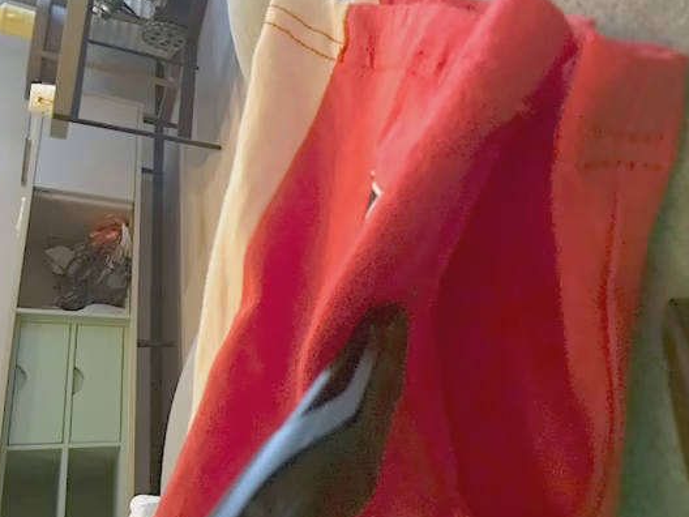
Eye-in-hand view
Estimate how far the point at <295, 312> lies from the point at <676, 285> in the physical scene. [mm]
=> about 102 millimeters
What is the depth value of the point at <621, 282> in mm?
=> about 92 millimeters
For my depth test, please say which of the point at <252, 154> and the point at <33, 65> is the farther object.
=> the point at <33, 65>
